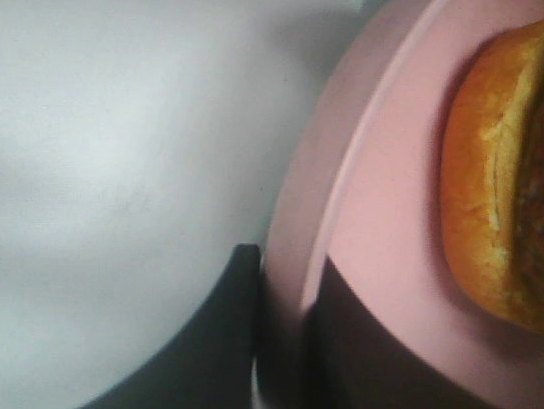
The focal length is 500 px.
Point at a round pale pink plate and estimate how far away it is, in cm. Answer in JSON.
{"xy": [358, 199], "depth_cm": 13.6}
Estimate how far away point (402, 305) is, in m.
0.152
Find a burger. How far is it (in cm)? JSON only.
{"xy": [516, 173], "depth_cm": 14.4}
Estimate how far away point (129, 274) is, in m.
0.189
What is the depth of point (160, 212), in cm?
19.1
